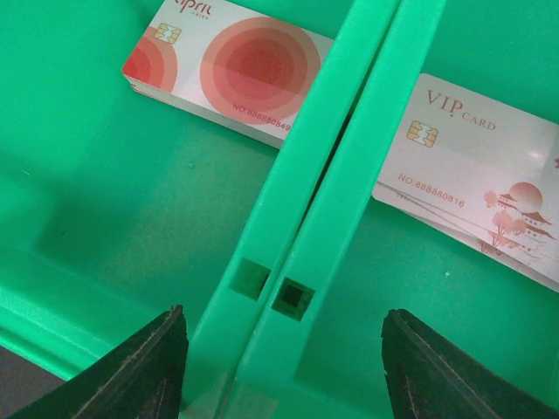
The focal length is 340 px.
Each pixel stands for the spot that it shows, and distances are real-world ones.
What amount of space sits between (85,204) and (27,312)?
0.186 feet

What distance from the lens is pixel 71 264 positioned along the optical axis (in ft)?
0.520

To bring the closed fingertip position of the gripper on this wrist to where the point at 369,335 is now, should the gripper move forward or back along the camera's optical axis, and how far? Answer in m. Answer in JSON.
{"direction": "forward", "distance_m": 0.061}

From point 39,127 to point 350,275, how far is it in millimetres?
159

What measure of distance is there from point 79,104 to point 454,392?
0.184 meters

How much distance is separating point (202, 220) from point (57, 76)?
9.2 centimetres

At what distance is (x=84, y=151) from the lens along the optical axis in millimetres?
172

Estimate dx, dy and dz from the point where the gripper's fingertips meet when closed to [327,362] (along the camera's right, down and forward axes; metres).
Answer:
(0.021, 0.036, 0.060)

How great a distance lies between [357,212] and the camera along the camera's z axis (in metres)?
0.096

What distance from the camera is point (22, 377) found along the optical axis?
14.6 centimetres

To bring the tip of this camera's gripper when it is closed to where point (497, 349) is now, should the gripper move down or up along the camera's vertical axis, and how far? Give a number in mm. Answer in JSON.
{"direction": "down", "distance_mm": 30}

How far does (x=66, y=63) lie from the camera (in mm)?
155

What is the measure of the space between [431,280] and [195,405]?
0.401 feet

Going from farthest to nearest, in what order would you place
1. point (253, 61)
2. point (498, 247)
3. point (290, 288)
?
point (253, 61) → point (498, 247) → point (290, 288)

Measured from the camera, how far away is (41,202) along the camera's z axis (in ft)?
0.523

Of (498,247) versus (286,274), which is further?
(498,247)

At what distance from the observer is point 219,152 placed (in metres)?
0.171

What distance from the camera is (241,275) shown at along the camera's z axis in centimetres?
9.4

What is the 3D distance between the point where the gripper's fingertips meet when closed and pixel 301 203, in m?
0.036

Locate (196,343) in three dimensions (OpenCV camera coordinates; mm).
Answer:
(-21, 35, 91)

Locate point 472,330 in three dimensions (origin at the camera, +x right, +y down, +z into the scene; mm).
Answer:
(91, 55, 157)

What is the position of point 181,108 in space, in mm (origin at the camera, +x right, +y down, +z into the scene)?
(-48, -52, 173)

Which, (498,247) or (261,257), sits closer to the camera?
(261,257)

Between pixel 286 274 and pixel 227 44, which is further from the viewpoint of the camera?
pixel 227 44

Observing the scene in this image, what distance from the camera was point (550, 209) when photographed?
0.149 m

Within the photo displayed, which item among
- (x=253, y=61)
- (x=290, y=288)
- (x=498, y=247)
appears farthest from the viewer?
(x=253, y=61)

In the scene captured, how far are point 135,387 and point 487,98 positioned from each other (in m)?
0.187
